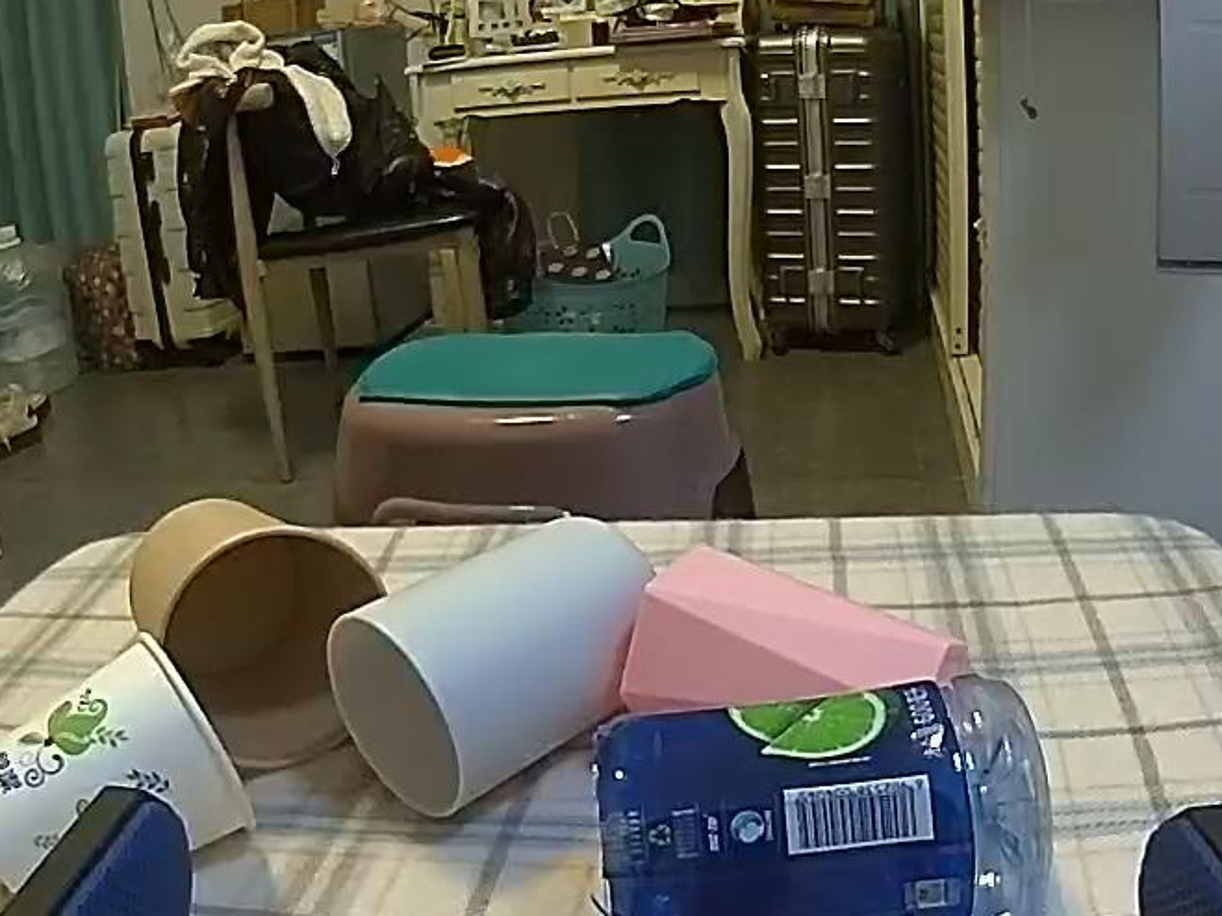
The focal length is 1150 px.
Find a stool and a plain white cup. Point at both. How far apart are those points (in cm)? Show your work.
Stool: at (460, 419), depth ≈ 87.5 cm
Plain white cup: at (460, 679), depth ≈ 32.8 cm
Offset in the image plane ≈ 14.2 cm
Depth offset = 87.5 - 32.8 = 54.7 cm
Distance = √(offset in the image plane² + depth offset²) = √(14.2² + 54.7²) = 56.5 cm
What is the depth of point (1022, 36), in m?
1.140
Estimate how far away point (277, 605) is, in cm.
41.2
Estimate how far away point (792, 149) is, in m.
2.328
